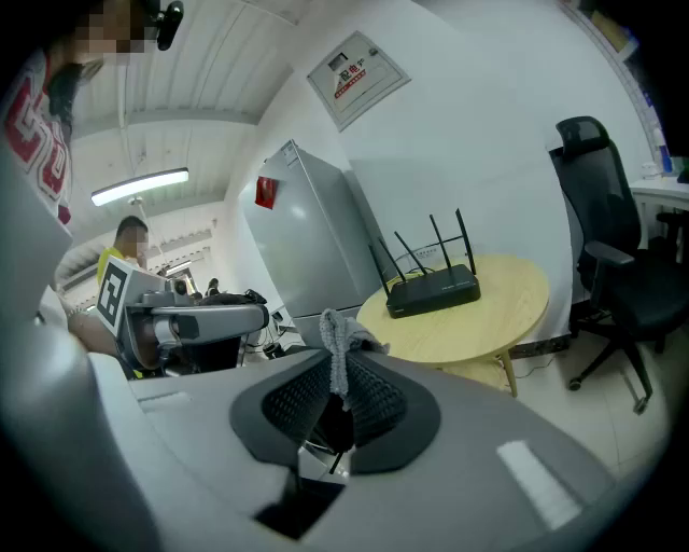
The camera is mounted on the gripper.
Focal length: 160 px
The point at (219, 383) and the router near (433, 290): how much farther off is the second one? How much farther the router near (433, 290) is than the point at (219, 383) from the camera: 34.9 centimetres.
Find the depth of the small grey cloth near (340, 336). The range from the camera to the small grey cloth near (340, 336) is 10.4 centimetres.
Which is closest to the camera between the point at (230, 236) and the point at (385, 415)? Comparing how far the point at (230, 236) and the point at (385, 415) are from the camera, the nearer is the point at (385, 415).
Do you think the point at (277, 216) or the point at (353, 325) is closer to the camera? Looking at the point at (277, 216) and the point at (353, 325), what sits nearer the lens is the point at (353, 325).
Estimate the distance between the camera and the point at (416, 309). The photo places the point at (416, 309) at a depth of 39.8 centimetres.
At what distance from the camera does the point at (481, 354) appear? The estimated depth of the point at (481, 354) from the camera is 19.9 centimetres.
I need the actual distance from the small grey cloth near (340, 336) to the router near (433, 290), not the on-screen one. Straight-line distance, the small grey cloth near (340, 336) to the router near (433, 290): 38.1 centimetres.
